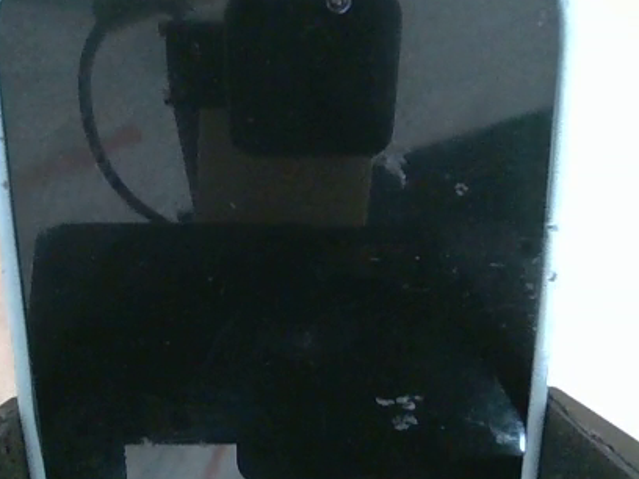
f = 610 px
### Point x=594, y=453 — depth, in centimeters?
around 7.8 cm

### Point x=224, y=465 — depth, in centimeters?
around 8.7 cm

### Point x=469, y=464 — depth, in centimeters?
around 8.9 cm

### Point x=613, y=384 — depth, in centimeters?
around 15.2 cm

### Point x=454, y=199 — depth, in centimeters?
around 8.0 cm

### Point x=168, y=354 — depth, in centimeters?
around 8.2 cm

### Tell me the distance from the viewpoint to point x=318, y=290. Answer in centimeters.
around 8.2 cm

### From point x=224, y=465, how far is point x=613, y=384, in centimeters?
around 10.6 cm

